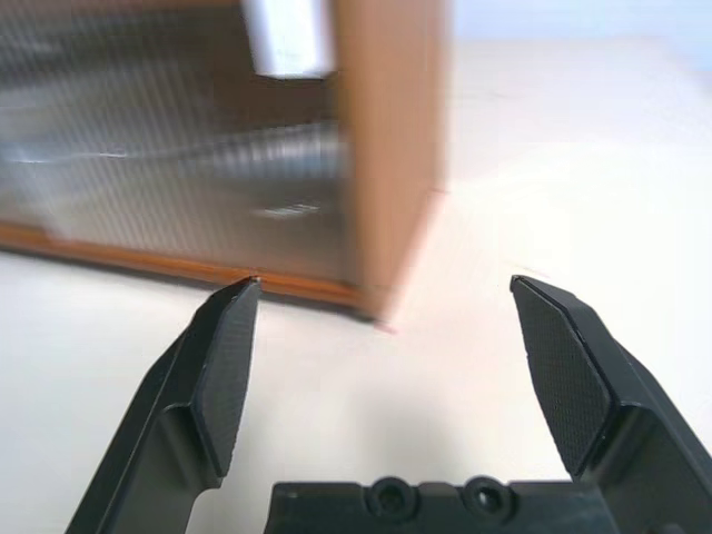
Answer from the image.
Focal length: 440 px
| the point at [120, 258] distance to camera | 237mm. |
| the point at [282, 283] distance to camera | 210mm. |
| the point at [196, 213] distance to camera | 205mm. |
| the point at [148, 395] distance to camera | 67mm. |
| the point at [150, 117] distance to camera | 178mm. |
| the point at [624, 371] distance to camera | 71mm. |
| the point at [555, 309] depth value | 87mm. |
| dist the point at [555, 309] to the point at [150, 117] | 168mm. |
